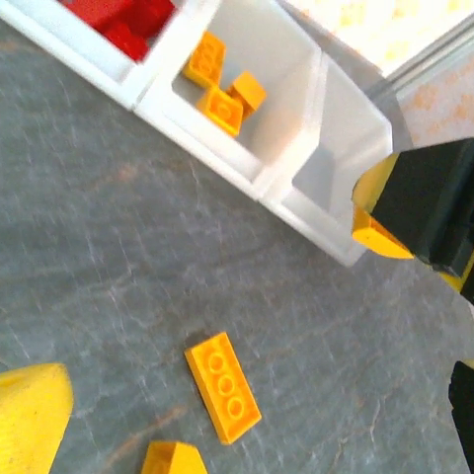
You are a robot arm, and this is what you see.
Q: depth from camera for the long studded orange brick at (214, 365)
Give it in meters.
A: About 0.26 meters
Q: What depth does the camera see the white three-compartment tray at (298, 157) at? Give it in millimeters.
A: About 318 millimeters
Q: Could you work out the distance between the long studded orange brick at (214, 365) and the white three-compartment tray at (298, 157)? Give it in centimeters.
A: About 17 centimeters
